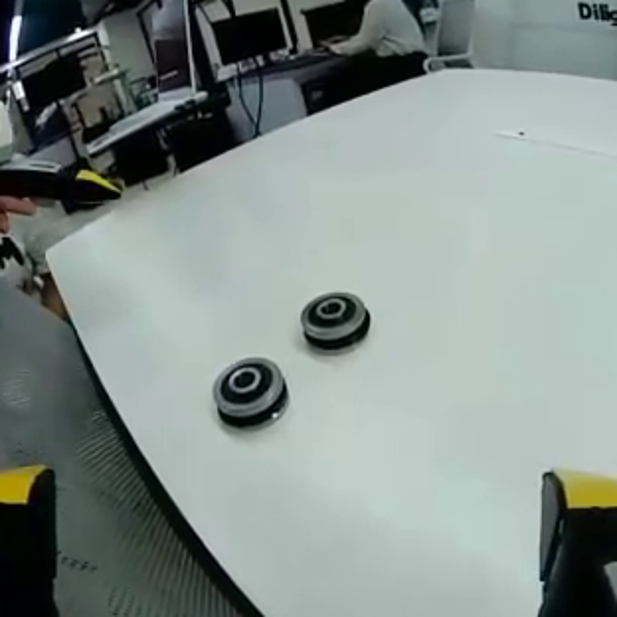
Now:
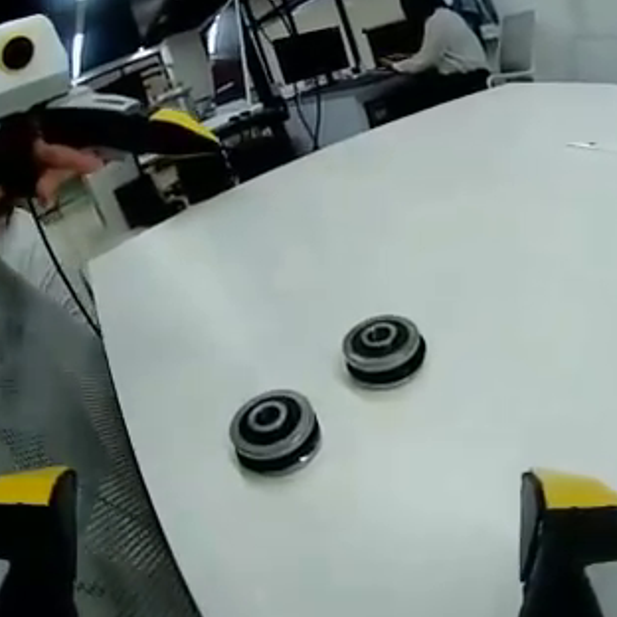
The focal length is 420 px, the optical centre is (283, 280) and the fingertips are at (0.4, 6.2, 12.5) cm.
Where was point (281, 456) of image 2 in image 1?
[257, 413]
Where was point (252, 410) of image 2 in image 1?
[231, 374]
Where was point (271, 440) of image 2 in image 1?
[248, 399]
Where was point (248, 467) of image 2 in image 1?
[228, 422]
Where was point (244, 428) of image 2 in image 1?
[225, 389]
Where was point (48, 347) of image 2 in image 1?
[25, 342]
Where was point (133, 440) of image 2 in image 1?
[119, 409]
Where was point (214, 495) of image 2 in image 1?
[203, 449]
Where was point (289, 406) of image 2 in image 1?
[262, 371]
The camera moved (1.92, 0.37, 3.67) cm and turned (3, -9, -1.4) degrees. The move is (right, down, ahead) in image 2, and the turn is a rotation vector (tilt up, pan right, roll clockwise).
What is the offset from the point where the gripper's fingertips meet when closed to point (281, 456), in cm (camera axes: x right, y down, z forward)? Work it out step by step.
Match in image 1: (257, 413)
Lens distortion: small
With the camera's turn undone = (257, 413) rotated by (-3, 9, 1.4) degrees = (320, 438)
Parallax in x = 320 - 281 = 39 px
Pixels from centre = 320 - 283 = 37 px
Depth = (focal length · move right - pixels from centre · move ahead) / parallax = (420 · 1.92 - 37 · 3.67) / 39 = (806.4 - 135.79) / 39 = 670.61 / 39 = 17.2 cm
Right of the camera ≈ -0.1 cm
Down from the camera ≈ 7.7 cm
Offset = (right, down, depth) - fingertips = (-0.1, 7.7, 17.2) - (0.4, 6.2, 12.5) = (-0.5, 1.5, 4.7) cm
Between the fingers? no
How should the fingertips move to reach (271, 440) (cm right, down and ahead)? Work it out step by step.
Match in image 1: (248, 399)
Lens distortion: small
With the camera's turn undone = (248, 399) rotated by (-3, 9, 1.4) degrees = (311, 423)
Parallax in x = 311 - 271 = 40 px
Pixels from centre = 311 - 283 = 28 px
Depth = (focal length · move right - pixels from centre · move ahead) / parallax = (420 · 1.92 - 28 · 3.67) / 40 = (806.4 - 102.76) / 40 = 703.64 / 40 = 17.6 cm
Right of the camera ≈ -0.5 cm
Down from the camera ≈ 7.0 cm
Offset = (right, down, depth) - fingertips = (-0.5, 7.0, 17.6) - (0.4, 6.2, 12.5) = (-0.9, 0.8, 5.1) cm
Between the fingers? no
